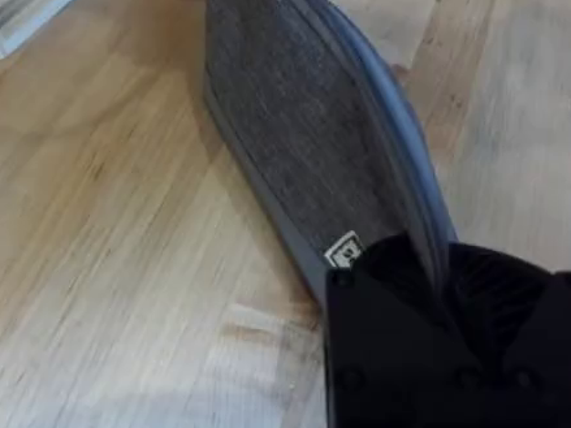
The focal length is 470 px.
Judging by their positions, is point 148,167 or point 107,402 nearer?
point 107,402

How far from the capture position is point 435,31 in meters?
0.353

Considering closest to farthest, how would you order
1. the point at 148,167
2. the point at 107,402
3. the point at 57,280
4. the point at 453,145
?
the point at 107,402 < the point at 57,280 < the point at 148,167 < the point at 453,145

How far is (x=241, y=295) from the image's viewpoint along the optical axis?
254 mm

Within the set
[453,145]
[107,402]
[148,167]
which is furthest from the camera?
[453,145]

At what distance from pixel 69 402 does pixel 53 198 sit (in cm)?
10.9

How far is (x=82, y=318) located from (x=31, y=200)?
0.074 m

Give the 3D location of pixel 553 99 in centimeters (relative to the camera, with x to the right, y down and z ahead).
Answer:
(19.5, -8.3, 33.5)

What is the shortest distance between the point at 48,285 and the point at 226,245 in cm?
9.1

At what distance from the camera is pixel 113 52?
316 millimetres

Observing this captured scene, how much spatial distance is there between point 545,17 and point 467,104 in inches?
4.88

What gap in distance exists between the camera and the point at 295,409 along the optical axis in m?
0.232

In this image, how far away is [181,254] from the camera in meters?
0.261

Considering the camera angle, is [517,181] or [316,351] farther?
[517,181]

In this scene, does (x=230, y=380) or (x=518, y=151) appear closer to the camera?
(x=230, y=380)

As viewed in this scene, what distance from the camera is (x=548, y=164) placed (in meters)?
0.310

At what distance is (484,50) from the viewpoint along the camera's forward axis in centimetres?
35.0

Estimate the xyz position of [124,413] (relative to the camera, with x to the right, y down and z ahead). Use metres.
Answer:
(-0.075, 0.093, 0.225)

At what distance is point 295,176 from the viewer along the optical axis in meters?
0.223

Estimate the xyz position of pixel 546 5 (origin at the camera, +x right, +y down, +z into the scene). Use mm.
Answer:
(214, -170, 378)

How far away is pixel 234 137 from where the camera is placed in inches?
10.72

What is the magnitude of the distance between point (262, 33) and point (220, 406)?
180 millimetres

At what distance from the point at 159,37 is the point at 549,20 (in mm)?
301
